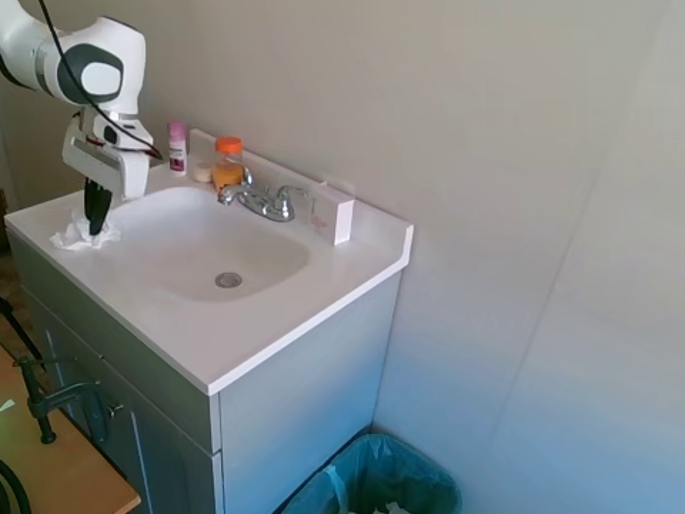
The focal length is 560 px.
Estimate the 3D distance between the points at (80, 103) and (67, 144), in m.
0.184
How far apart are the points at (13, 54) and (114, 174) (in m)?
0.215
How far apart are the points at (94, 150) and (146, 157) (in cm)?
10.1
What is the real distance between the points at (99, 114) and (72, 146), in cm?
12.5
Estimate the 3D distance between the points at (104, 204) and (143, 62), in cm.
24.4
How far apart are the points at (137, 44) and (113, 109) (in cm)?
10.4
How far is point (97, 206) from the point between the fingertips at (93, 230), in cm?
5.7
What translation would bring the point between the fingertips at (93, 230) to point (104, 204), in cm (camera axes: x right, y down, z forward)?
3.0, -4.1, -3.0
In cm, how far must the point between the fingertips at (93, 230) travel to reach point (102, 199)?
7.1
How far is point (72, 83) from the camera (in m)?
0.778
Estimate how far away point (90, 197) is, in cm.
96.5
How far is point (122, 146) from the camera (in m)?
0.860
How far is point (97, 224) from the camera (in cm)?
97.9
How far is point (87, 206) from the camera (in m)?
0.975
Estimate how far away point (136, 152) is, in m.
0.886
